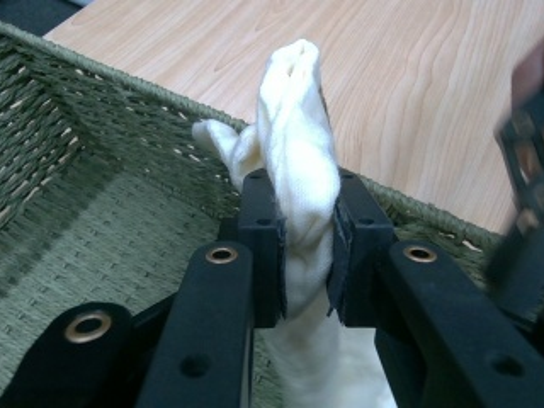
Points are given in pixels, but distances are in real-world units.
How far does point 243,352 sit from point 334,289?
0.045 meters

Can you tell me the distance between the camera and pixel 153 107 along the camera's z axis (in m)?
0.190

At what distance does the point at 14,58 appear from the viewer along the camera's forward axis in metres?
0.218

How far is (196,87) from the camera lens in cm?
35.1

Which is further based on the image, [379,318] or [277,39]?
[277,39]

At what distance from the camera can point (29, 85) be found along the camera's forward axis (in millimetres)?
234

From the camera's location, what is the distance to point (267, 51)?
380 mm

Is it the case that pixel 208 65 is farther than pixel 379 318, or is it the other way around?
pixel 208 65

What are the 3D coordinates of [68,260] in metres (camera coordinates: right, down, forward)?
(-0.140, 0.039, 0.254)

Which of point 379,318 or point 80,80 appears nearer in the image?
point 379,318

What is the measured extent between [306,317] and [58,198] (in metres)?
0.247

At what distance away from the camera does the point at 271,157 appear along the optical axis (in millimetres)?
102

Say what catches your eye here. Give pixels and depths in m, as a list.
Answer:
- green woven basket [39,170]: 0.271 m
- cream cloth [298,153]: 0.099 m

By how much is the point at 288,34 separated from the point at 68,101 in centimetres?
24.5

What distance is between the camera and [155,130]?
8.25 inches

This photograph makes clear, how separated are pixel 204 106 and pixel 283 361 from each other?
4.58 inches

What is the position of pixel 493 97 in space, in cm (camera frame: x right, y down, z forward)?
(21.6, -10.3, 35.6)

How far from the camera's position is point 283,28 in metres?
0.400
